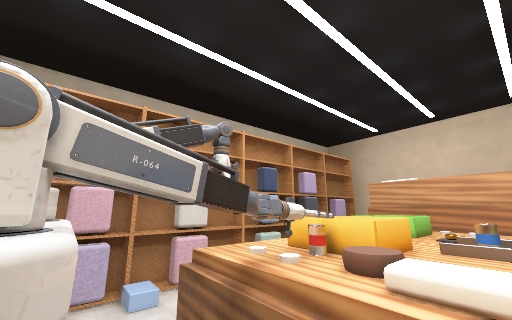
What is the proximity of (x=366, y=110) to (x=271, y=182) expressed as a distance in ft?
9.015

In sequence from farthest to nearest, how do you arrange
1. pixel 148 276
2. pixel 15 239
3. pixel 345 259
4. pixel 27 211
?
pixel 148 276 → pixel 345 259 → pixel 27 211 → pixel 15 239

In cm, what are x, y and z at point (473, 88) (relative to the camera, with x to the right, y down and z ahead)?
(399.5, -131.3, 416.6)

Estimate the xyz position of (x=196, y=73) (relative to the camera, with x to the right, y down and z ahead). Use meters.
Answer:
(-0.961, -1.397, 3.662)

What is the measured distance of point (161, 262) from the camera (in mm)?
3208

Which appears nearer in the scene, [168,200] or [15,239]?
[15,239]

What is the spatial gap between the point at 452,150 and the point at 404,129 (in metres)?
1.210

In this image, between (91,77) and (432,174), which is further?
(432,174)

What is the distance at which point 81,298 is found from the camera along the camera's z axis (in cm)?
239.8

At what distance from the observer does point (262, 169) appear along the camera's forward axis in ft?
14.322

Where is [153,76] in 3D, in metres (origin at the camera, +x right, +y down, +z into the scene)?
(-1.690, -1.376, 3.739)

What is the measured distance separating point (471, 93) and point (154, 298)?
621.8 centimetres

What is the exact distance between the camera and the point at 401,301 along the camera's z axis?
390mm

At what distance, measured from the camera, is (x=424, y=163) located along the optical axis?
5.822 m

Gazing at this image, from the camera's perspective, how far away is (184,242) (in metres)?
3.172

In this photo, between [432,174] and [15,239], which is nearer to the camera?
[15,239]

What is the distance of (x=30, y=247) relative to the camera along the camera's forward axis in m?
0.191

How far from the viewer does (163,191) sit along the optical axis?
1.274 feet

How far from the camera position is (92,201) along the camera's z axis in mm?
2595

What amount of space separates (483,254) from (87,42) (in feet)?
13.525

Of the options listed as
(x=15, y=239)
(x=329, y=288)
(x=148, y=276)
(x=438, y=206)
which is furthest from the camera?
(x=148, y=276)

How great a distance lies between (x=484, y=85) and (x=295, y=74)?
3470 mm

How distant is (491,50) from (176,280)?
535.7cm
